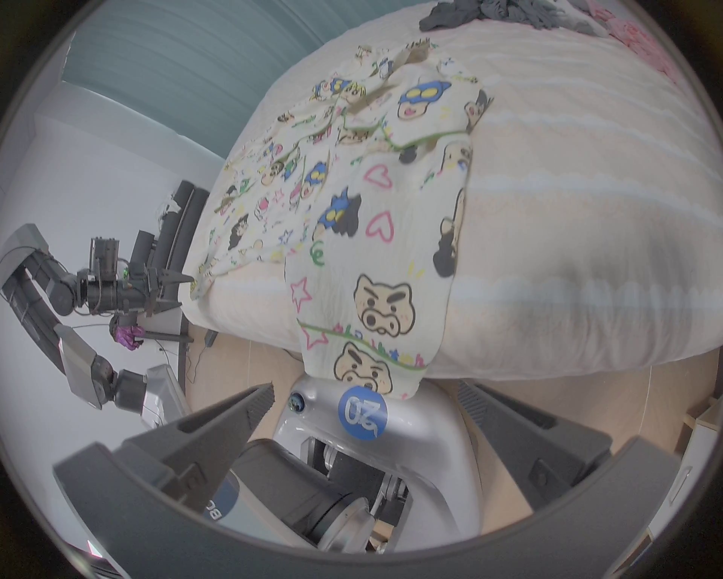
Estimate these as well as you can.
How far is the surface at (273, 150) from the surface at (446, 425)? Spell it out.
Answer:
Fifty-eight centimetres
does the surface at (273, 150) sit further than 10 centimetres away from the lens
(Y/N)
Answer:
Y
What is the depth value of the surface at (305, 200)? Spell it out.
Answer:
Twenty-one centimetres
How far does the camera sit from the surface at (292, 159)? Spell it out.
Answer:
Twenty-six centimetres
Quick one: the surface at (273, 150) or the surface at (488, 165), which is farther out from the camera?
Answer:
The surface at (273, 150)
